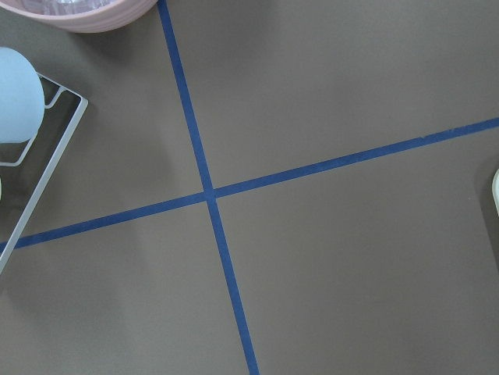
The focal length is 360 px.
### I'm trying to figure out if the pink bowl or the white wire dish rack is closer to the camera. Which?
pink bowl

